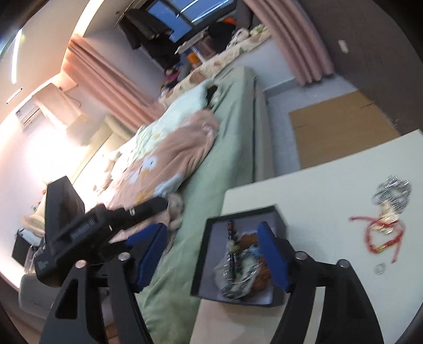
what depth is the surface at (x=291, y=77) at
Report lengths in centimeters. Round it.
Approx. 124 centimeters
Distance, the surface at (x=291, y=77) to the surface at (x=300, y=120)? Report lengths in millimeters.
Approx. 669 millimeters
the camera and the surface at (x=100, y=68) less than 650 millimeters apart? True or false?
False
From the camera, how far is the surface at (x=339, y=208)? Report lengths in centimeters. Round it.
Approx. 17 centimeters
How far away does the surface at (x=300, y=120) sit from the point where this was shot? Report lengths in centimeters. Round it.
Approx. 99 centimeters
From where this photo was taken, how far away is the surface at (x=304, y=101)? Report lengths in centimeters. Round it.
Approx. 109 centimeters
